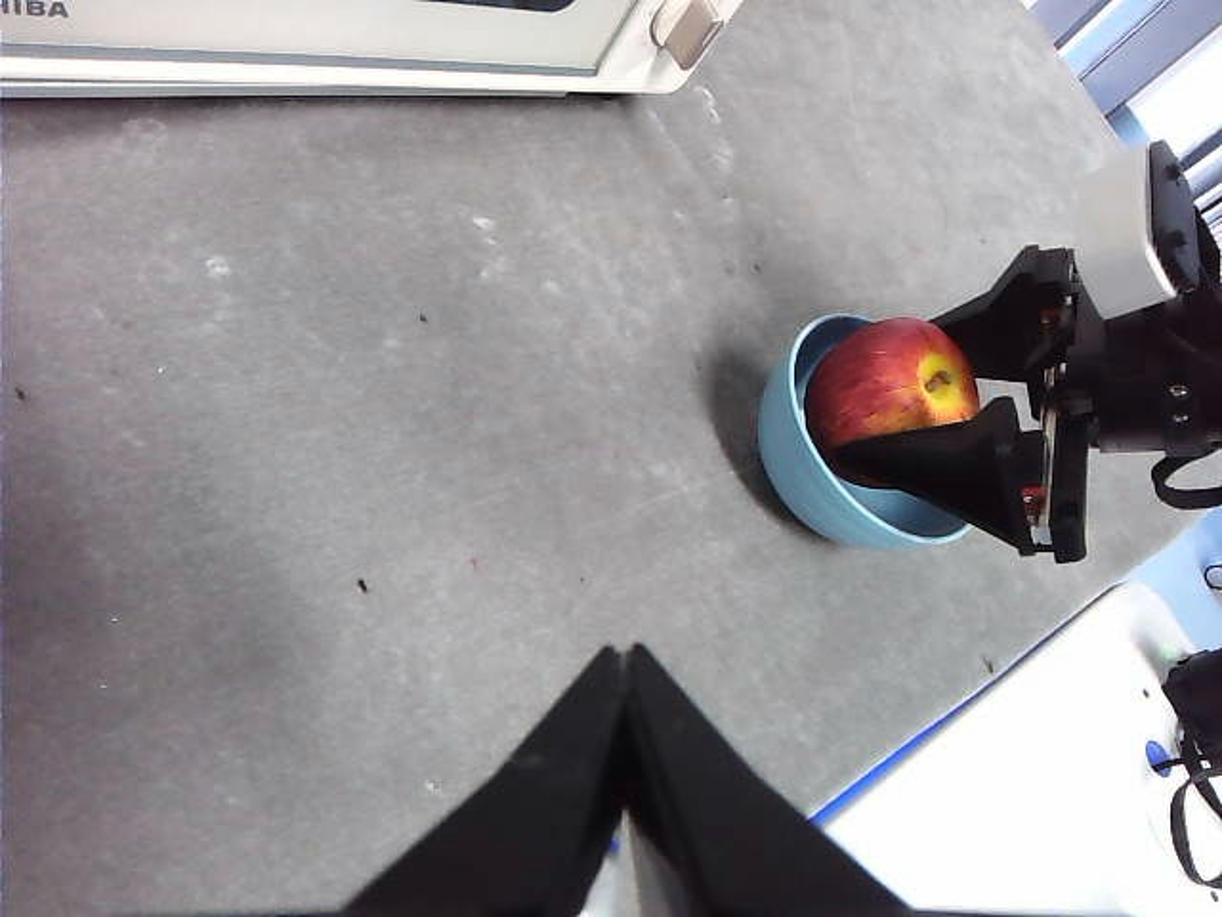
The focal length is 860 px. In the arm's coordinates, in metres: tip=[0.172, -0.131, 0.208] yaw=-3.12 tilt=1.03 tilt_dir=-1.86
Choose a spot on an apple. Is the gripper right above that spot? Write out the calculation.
Apple: pixel (898, 377)
Spot straight below the gripper: (345, 880)
Error right in the image ≈ 0.186 m
Error up in the image ≈ 0.200 m
Image right, in the arm's axes = (cos(yaw), sin(yaw)) = (cos(-3.12), sin(-3.12)) = (-1.000, -0.022)
Image up, in the arm's axes = (-sin(yaw), cos(yaw)) = (0.022, -1.000)
Move = error right * image right + error up * image up = 0.186 * (-1.000, -0.022) + 0.200 * (0.022, -1.000) = (-0.182, -0.204) m
Target = tip + move = (0.172, -0.131) + (-0.182, -0.204) = (-0.010, -0.335) m
Distance to move = sqrt((-0.182)^2 + (-0.204)^2) = 0.273 m
Lined up (within 0.02 m)? 0.273 >= 0.02, so no
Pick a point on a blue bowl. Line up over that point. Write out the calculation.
Blue bowl: pixel (867, 516)
Spot straight below the gripper: (345, 880)
Error right in the image ≈ 0.181 m
Error up in the image ≈ 0.142 m
Image right, in the arm's axes = (cos(yaw), sin(yaw)) = (cos(-3.12), sin(-3.12)) = (-1.000, -0.022)
Image up, in the arm's axes = (-sin(yaw), cos(yaw)) = (0.022, -1.000)
Move = error right * image right + error up * image up = 0.181 * (-1.000, -0.022) + 0.142 * (0.022, -1.000) = (-0.178, -0.146) m
Target = tip + move = (0.172, -0.131) + (-0.178, -0.146) = (-0.006, -0.277) m
Distance to move = sqrt((-0.178)^2 + (-0.146)^2) = 0.230 m
Lined up to begin with (within 0.02 m)? 0.230 >= 0.02, so no
